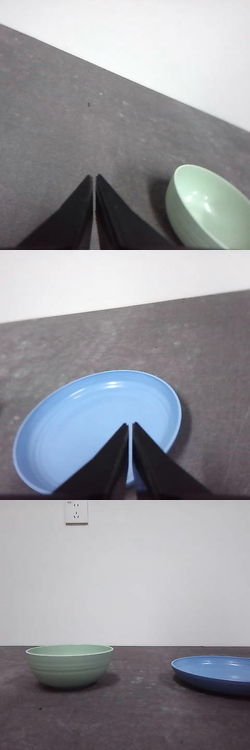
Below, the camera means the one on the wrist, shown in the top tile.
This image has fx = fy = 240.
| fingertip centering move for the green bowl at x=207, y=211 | Right 159 mm; down 161 mm |
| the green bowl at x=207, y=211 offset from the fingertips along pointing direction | 168 mm |
